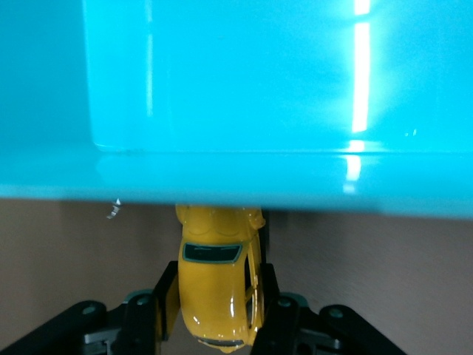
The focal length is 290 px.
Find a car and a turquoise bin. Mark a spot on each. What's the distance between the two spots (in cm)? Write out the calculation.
Car: pixel (220, 288), depth ≈ 12.8 cm
Turquoise bin: pixel (275, 103), depth ≈ 16.7 cm
Offset in the image plane ≈ 9.7 cm
Depth offset = 16.7 − 12.8 = 3.9 cm
Total distance = √(offset in the image plane² + depth offset²) = √(9.7² + 3.9²) = 10.5 cm
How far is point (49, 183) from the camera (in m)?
0.124
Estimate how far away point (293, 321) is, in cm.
10.5
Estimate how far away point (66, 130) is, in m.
0.178
